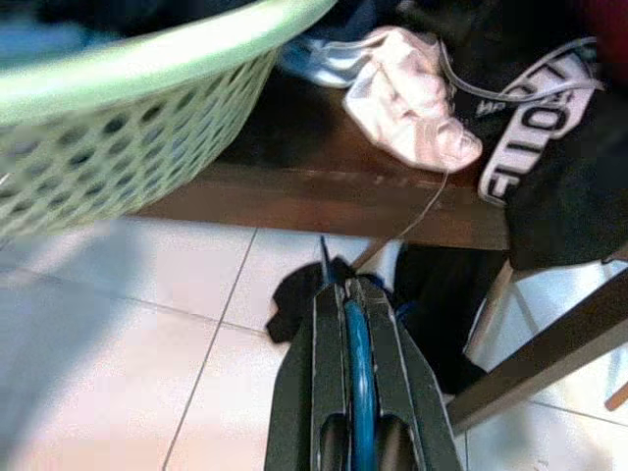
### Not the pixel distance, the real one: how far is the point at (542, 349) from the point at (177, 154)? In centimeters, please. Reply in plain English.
It comes to 50.1 centimetres.

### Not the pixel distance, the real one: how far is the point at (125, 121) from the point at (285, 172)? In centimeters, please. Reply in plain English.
It comes to 10.6 centimetres.

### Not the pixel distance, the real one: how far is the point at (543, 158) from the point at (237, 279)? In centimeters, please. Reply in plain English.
It comes to 88.4 centimetres.

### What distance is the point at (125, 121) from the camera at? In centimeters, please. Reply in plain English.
Looks like 12.5 centimetres.

